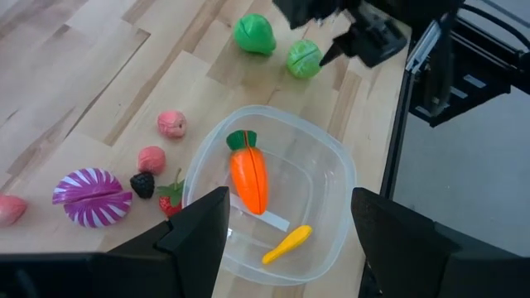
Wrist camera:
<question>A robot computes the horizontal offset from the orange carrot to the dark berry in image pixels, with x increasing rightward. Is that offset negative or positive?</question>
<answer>negative</answer>
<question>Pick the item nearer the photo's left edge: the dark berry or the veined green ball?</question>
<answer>the dark berry</answer>
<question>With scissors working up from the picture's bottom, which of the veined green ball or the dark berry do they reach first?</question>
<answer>the dark berry</answer>
